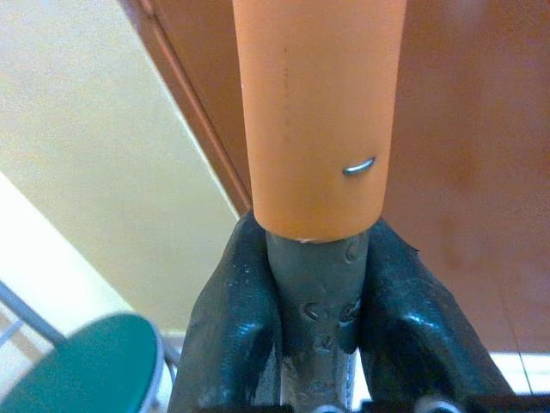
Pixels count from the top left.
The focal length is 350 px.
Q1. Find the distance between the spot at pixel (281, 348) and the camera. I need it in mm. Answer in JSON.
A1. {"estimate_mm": 73}

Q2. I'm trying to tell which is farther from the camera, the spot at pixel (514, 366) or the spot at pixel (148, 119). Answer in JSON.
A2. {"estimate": "spot at pixel (514, 366)"}

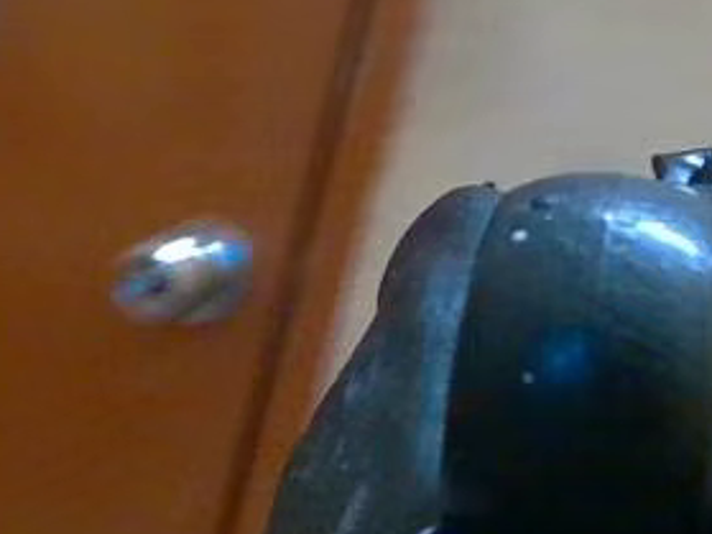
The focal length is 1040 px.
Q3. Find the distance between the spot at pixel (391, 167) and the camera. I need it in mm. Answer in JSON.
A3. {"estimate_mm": 582}

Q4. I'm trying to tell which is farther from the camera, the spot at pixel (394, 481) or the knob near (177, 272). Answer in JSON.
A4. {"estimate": "knob near (177, 272)"}

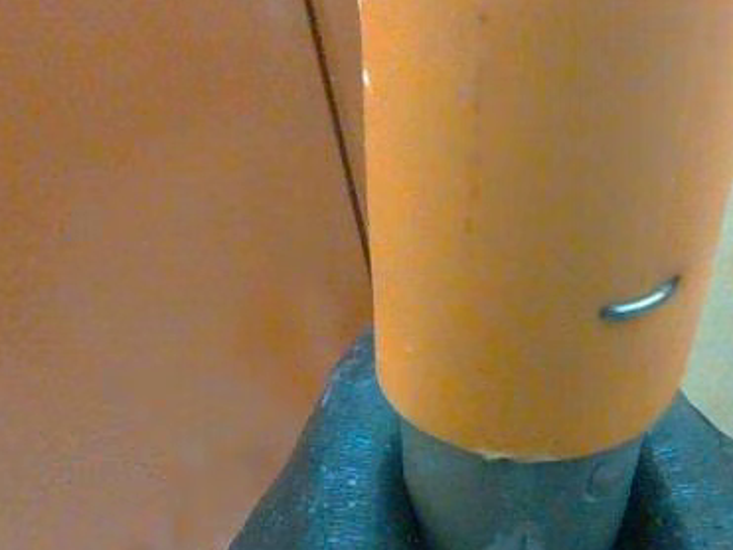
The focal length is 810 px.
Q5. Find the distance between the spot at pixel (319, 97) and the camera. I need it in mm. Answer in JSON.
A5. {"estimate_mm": 679}

